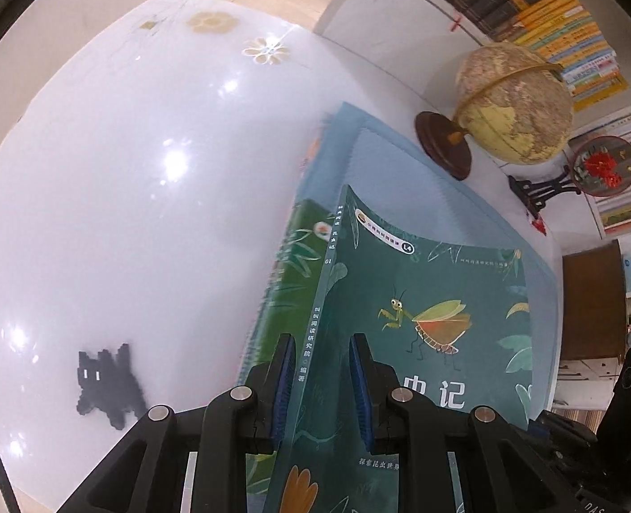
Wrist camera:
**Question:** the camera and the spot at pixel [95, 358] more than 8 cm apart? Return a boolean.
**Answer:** true

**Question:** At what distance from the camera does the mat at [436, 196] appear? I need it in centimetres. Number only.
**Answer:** 35.7

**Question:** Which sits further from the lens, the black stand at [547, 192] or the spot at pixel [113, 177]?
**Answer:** black stand at [547, 192]

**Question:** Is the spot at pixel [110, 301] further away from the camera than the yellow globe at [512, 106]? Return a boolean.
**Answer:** false

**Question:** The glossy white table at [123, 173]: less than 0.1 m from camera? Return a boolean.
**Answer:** false

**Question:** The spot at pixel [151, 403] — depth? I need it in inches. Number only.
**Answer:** 6.9

